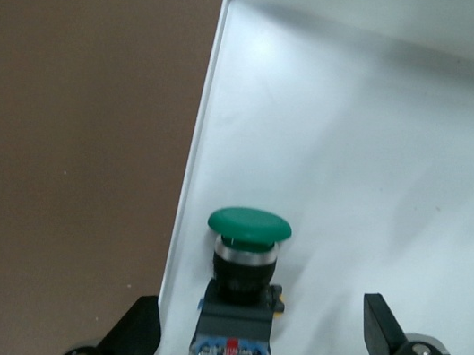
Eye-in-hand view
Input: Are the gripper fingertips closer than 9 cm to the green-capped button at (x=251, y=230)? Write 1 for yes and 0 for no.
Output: 1
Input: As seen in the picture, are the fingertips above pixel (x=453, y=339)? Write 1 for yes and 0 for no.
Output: 1
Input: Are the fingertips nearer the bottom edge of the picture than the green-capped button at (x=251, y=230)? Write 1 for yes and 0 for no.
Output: 1
